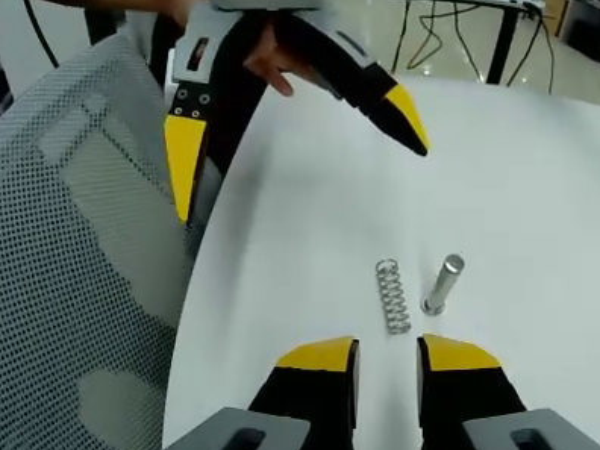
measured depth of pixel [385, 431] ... 15 centimetres
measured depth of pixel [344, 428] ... 7 centimetres
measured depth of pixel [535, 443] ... 4 centimetres
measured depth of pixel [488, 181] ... 27 centimetres
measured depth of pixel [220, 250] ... 25 centimetres
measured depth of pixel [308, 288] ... 22 centimetres
